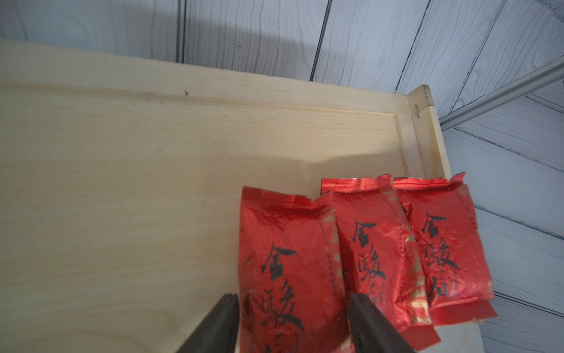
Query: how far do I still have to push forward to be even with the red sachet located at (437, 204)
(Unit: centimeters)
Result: 4.9 centimeters.
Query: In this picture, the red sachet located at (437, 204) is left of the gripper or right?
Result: Right.
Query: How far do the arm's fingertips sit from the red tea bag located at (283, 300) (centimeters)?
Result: 2.1 centimeters.
